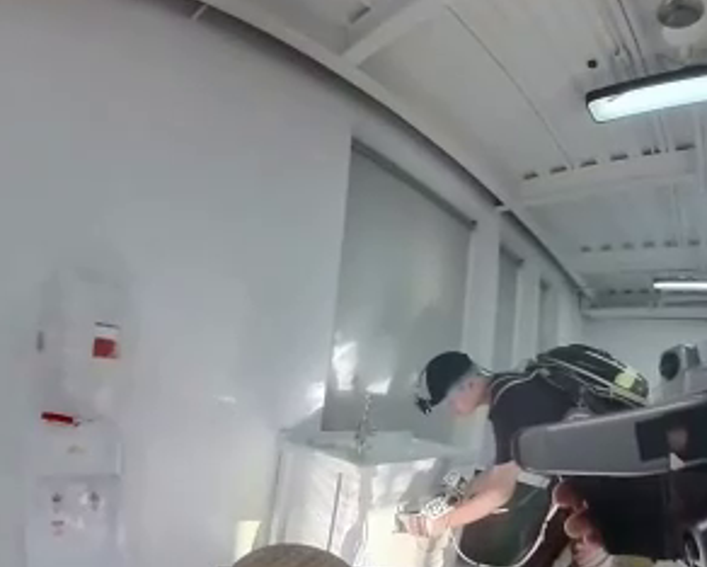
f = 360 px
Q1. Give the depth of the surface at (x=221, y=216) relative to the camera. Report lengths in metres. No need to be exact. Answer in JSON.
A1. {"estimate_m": 1.5}

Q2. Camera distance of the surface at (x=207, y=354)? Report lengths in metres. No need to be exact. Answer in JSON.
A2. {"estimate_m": 1.3}

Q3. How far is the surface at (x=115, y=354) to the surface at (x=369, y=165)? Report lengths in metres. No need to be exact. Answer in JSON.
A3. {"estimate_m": 1.9}

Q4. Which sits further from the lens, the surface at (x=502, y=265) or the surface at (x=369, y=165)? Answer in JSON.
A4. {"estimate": "surface at (x=502, y=265)"}

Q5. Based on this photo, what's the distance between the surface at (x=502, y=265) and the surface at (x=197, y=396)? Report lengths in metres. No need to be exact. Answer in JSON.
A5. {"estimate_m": 3.1}

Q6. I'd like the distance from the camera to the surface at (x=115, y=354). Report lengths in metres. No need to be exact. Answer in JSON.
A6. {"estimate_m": 0.9}

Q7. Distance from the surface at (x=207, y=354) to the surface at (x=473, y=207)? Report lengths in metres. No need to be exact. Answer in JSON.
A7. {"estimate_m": 2.5}

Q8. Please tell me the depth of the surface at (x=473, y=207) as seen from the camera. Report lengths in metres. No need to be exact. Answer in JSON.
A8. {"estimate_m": 3.1}

